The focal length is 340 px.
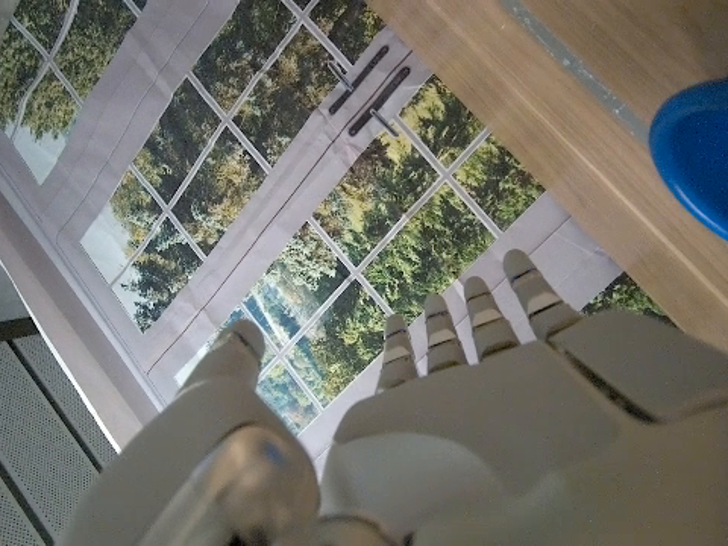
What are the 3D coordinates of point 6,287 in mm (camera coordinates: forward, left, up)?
(1275, 1261, -48)

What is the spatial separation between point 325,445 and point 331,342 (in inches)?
6.61

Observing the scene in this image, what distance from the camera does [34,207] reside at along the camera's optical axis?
2.540ft

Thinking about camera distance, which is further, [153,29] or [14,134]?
[14,134]

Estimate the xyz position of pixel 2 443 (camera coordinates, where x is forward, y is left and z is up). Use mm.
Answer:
(1145, 1157, -505)

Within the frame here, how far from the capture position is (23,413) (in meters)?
1.232

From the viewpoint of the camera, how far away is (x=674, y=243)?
28.0cm

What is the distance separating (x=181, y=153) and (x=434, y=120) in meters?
0.460

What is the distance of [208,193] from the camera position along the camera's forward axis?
631 millimetres

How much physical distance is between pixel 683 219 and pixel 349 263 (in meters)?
0.411

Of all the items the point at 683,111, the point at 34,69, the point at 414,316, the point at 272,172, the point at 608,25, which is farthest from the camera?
the point at 34,69

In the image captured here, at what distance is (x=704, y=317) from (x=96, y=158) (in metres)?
1.001

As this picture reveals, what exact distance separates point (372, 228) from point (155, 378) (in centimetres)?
51.3

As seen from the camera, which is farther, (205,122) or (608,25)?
(205,122)

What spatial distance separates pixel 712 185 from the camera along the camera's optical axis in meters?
0.140

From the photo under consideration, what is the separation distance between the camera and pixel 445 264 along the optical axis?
0.515 meters

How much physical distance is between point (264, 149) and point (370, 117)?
0.623ft

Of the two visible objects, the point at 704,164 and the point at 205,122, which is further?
the point at 205,122

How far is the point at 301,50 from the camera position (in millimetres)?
562

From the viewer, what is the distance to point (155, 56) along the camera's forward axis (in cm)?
65.2

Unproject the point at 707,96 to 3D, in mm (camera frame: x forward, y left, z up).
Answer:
(93, -100, 47)

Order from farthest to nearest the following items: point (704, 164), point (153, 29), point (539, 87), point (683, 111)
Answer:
point (153, 29) → point (539, 87) → point (704, 164) → point (683, 111)

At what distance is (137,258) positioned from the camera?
0.691m
